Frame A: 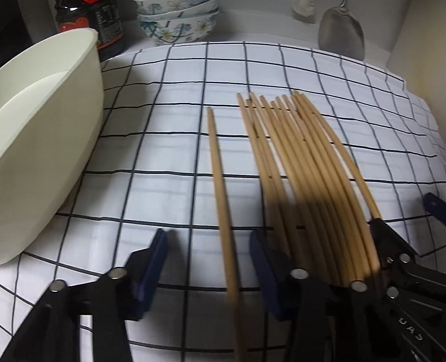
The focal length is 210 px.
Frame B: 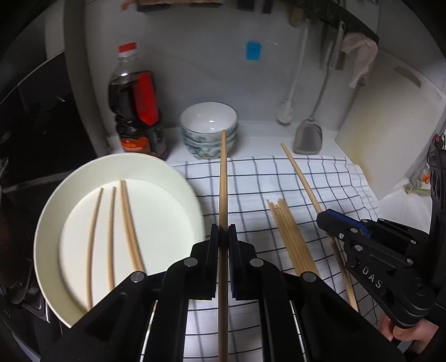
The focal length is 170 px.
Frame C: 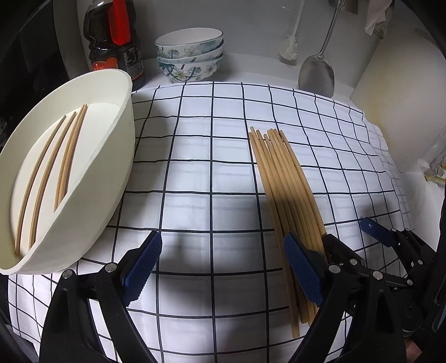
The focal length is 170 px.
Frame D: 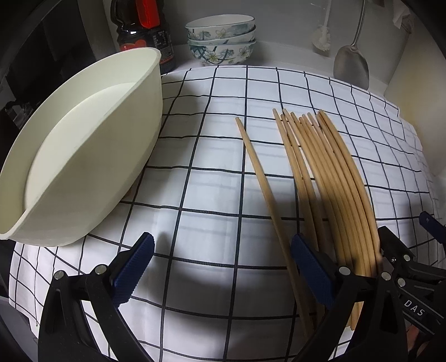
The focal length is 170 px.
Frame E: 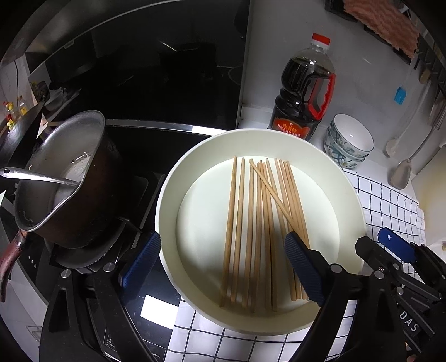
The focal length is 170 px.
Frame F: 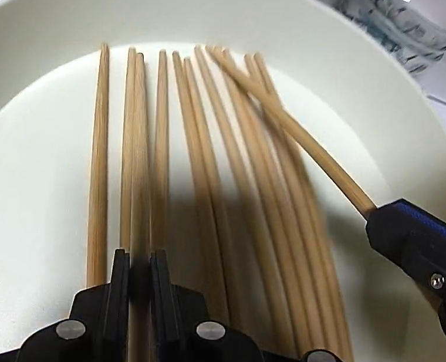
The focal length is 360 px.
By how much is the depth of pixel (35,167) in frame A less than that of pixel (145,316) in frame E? 0.086 m
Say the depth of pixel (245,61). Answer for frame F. around 0.225 m
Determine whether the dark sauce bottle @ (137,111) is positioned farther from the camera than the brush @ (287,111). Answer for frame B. no
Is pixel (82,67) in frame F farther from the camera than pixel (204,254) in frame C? yes
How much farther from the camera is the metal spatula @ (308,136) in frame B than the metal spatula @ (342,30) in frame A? 0.152 m
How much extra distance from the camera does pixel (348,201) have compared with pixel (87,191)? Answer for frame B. around 0.078 m
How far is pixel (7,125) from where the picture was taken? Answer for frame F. around 0.158 m
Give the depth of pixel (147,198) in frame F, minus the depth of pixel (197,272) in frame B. 0.089 m
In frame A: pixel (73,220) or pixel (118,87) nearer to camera pixel (73,220)
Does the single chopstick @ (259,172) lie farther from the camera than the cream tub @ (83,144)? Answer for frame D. yes
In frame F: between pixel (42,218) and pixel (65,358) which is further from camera pixel (42,218)
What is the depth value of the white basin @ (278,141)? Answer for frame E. around 0.275 m
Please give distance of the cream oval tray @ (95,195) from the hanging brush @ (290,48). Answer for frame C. around 0.416 m
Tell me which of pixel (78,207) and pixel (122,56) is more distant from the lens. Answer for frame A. pixel (122,56)
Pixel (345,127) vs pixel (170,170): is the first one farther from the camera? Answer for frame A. yes
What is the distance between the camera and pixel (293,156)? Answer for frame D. around 0.152 m
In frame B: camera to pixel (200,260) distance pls around 0.081 m
